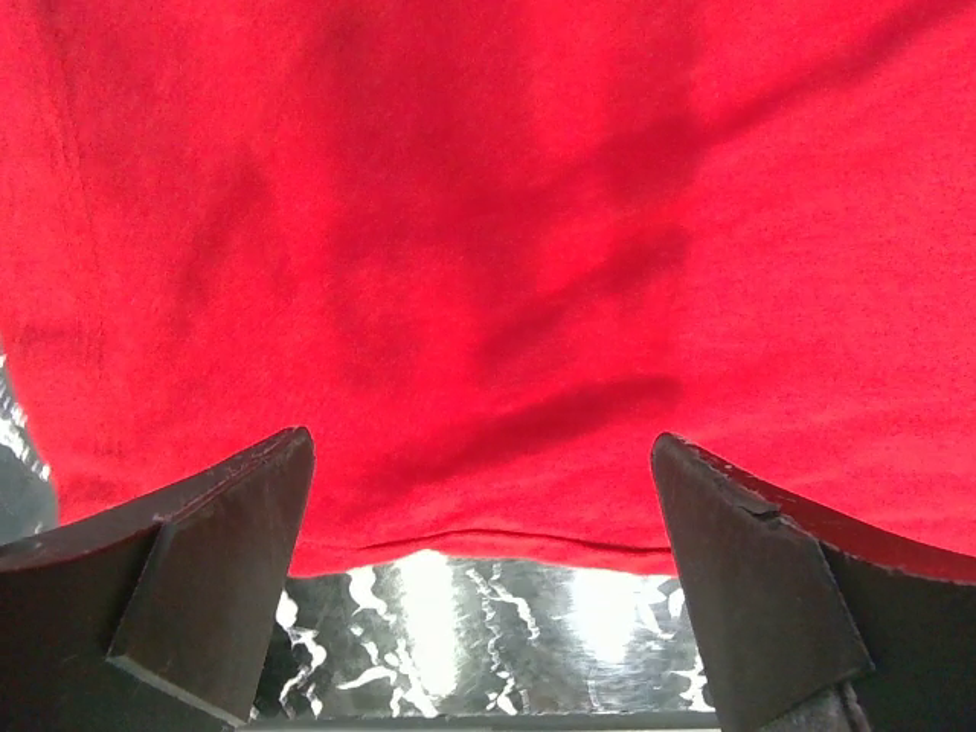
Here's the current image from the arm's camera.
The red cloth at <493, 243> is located 5 centimeters from the end effector's fingertips.
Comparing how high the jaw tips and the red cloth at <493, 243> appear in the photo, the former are lower.
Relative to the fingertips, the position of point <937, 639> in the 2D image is lower.
